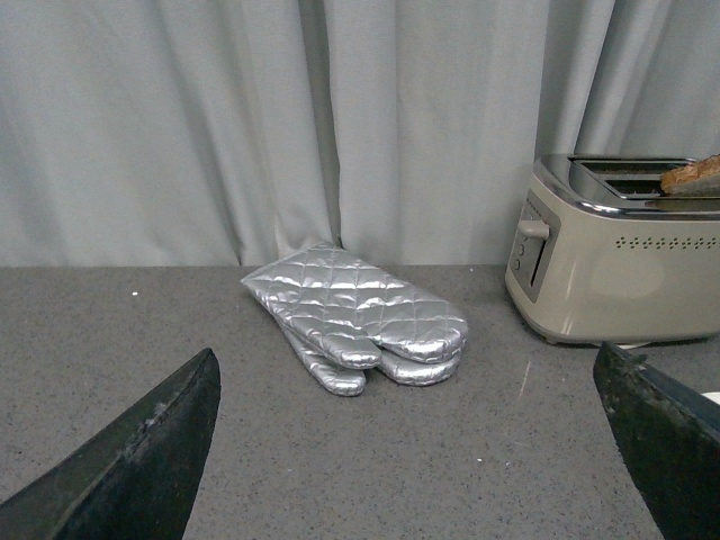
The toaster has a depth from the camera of 459 mm.
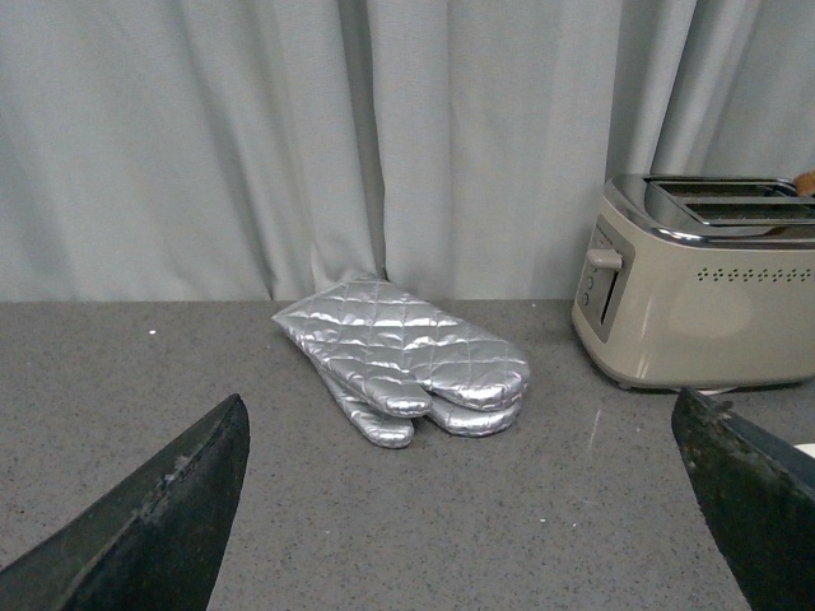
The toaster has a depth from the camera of 459 mm.
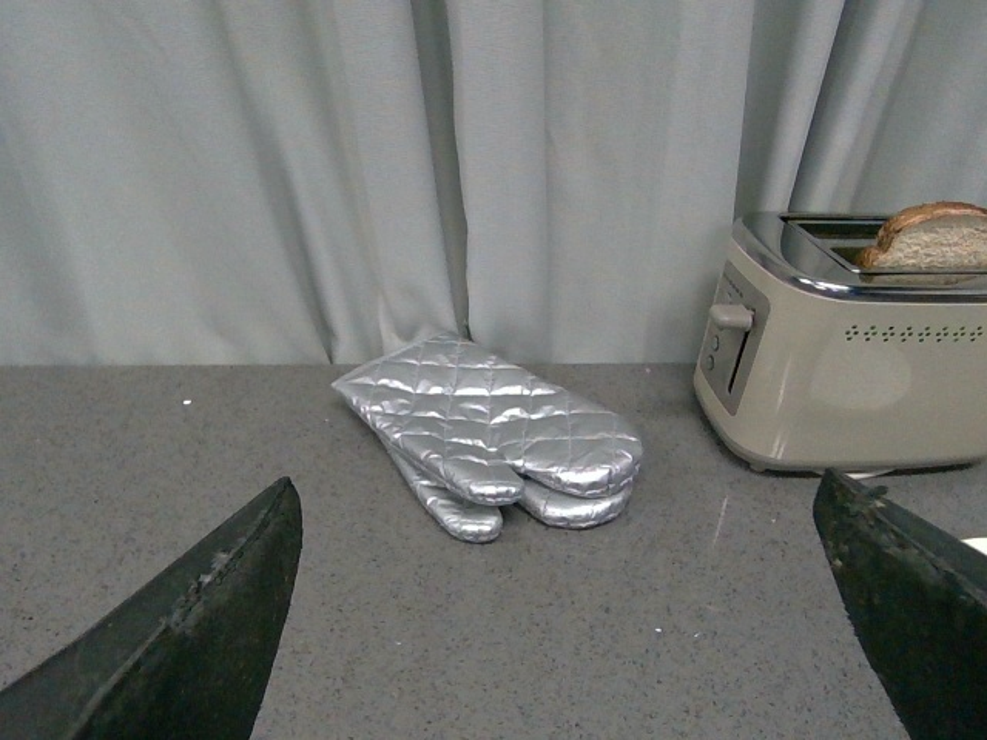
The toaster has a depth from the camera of 462 mm.
